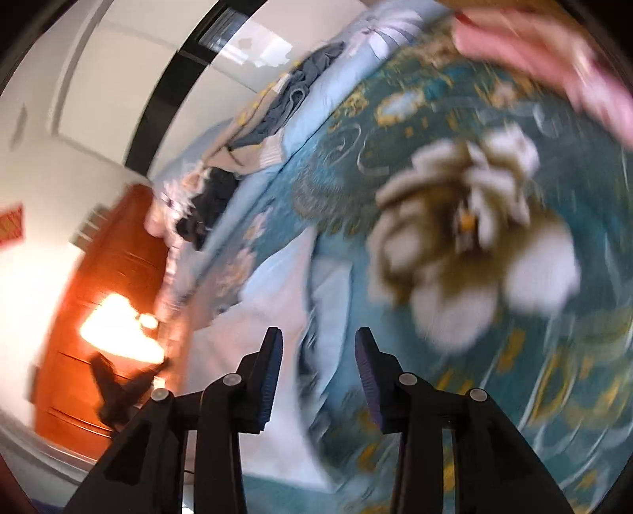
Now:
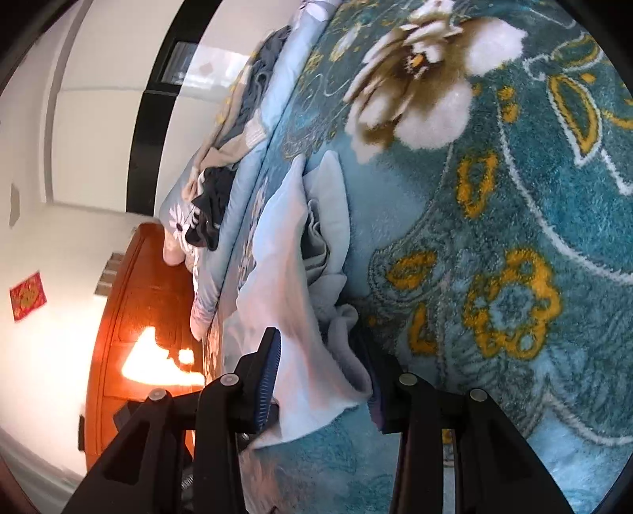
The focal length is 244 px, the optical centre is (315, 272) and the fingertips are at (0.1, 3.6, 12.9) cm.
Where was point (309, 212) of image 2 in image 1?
[309, 326]
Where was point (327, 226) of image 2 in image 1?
[323, 348]
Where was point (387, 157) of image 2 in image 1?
[394, 319]
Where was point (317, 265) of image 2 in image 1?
[307, 381]
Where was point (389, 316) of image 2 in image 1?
[351, 435]
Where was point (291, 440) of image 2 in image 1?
[259, 477]
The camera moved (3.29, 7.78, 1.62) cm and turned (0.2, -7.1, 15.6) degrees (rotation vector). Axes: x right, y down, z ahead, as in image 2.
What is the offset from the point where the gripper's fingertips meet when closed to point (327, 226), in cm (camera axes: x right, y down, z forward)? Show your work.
Match in image 1: (323, 348)
Lens distortion: small
Without the rotation = (323, 348) rotated by (-0.2, 7.1, -15.6) degrees = (374, 341)
Disparity in y = 341 − 226 = 115 px
Pixels from centre = 341 − 272 = 69 px
Depth = (focal length × move down − pixels from centre × move ahead) / disparity = (244 × 7.78 − 69 × 1.62) / 115 = (1898.32 − 111.78) / 115 = 1786.54 / 115 = 15.5 cm
Right of the camera = (x − centre x) × depth / focal length = (327 − 315) × 15.5 / 244 = 0.8 cm
Down from the camera = (y − centre y) × depth / focal length = (226 − 272) × 15.5 / 244 = -2.9 cm
From the fingertips = (right, down, depth) − fingertips = (0.8, -2.9, 15.5) − (0.1, 3.6, 12.9) = (0.7, -6.5, 2.6) cm
If I closed now, would that point be between the fingertips? no
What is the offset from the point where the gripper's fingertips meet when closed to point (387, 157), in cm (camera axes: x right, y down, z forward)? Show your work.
Match in image 1: (394, 319)
Lens distortion: too large to triangulate
Depth ≈ 12.6 cm
Right of the camera ≈ 4.2 cm
Down from the camera ≈ -6.7 cm
From the fingertips = (right, down, depth) − fingertips = (4.2, -6.7, 12.6) − (0.1, 3.6, 12.9) = (4.1, -10.3, -0.3) cm
If I closed now, would that point be between the fingertips? no
